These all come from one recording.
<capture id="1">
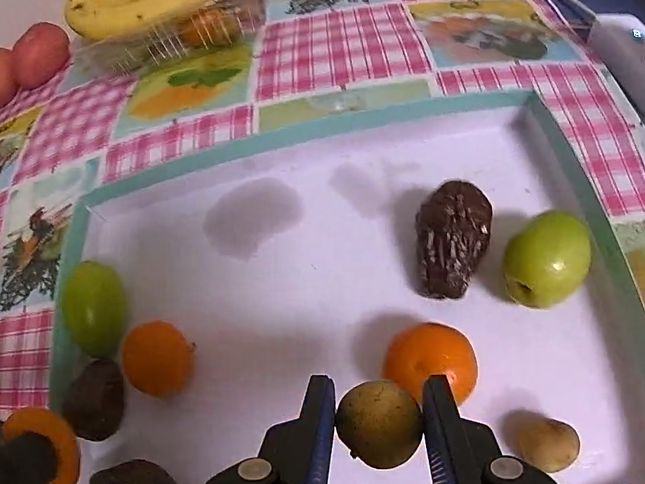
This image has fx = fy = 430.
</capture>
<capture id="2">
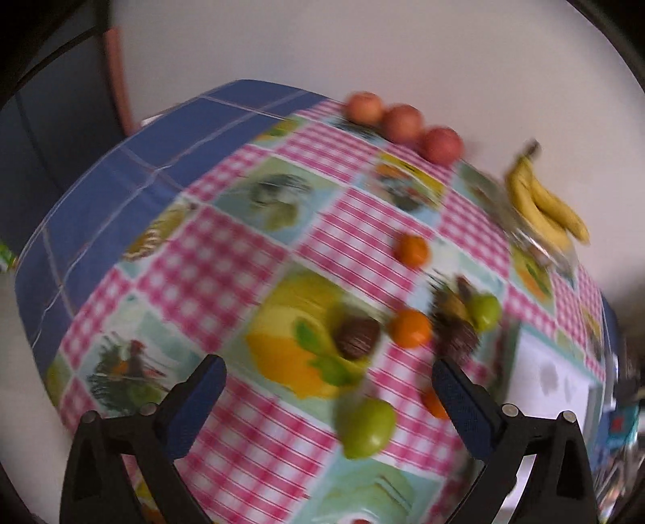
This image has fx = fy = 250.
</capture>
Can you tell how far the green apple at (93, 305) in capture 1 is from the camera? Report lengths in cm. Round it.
19 cm
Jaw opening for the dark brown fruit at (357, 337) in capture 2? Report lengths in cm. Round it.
3 cm
